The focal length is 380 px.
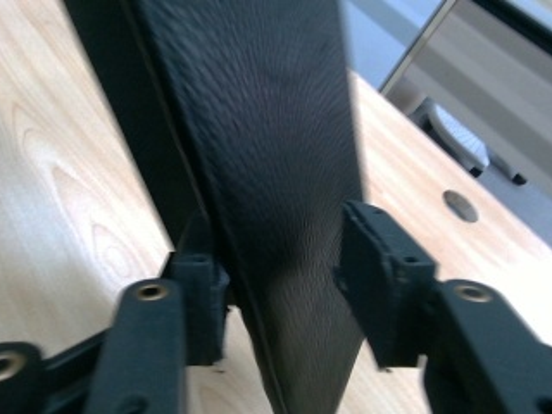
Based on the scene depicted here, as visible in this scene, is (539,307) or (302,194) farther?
(539,307)

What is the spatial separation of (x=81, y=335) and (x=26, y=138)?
15.6 centimetres

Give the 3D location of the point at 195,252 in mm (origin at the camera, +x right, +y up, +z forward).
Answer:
(-17, -10, 79)

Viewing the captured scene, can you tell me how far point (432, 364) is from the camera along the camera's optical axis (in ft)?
0.244

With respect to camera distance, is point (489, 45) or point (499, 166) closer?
point (489, 45)

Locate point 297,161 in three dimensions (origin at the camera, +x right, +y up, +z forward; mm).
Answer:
(6, 14, 114)

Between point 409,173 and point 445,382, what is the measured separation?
1.363 ft

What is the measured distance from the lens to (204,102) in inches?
3.10

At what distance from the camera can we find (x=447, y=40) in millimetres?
1199

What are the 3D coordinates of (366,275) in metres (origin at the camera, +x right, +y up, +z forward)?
(0.021, -0.016, 0.088)

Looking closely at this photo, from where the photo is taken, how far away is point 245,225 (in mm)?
91

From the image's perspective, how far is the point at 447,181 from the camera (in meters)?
0.481

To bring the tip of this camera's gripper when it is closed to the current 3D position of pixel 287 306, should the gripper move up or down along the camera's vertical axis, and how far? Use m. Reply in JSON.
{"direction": "down", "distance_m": 0.023}

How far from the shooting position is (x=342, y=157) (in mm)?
156

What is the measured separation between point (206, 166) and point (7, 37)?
0.361 meters

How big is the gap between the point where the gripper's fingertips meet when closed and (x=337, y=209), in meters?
0.046

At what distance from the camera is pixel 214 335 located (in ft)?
0.251

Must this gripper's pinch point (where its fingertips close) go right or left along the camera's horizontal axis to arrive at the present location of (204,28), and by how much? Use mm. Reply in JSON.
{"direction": "left", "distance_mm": 17}

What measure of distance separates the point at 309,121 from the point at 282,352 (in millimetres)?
73

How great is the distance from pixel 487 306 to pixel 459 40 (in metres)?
1.337

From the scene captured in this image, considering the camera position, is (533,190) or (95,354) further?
(533,190)

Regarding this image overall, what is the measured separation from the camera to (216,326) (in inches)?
3.00

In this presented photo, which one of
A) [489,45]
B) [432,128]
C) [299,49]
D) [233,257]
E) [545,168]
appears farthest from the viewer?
[432,128]

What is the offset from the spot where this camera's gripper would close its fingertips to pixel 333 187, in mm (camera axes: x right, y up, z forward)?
(20, 14, 36)

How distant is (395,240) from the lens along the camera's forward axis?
84 millimetres

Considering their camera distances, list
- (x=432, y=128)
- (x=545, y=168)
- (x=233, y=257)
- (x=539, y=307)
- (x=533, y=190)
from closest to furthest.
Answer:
1. (x=233, y=257)
2. (x=539, y=307)
3. (x=545, y=168)
4. (x=432, y=128)
5. (x=533, y=190)
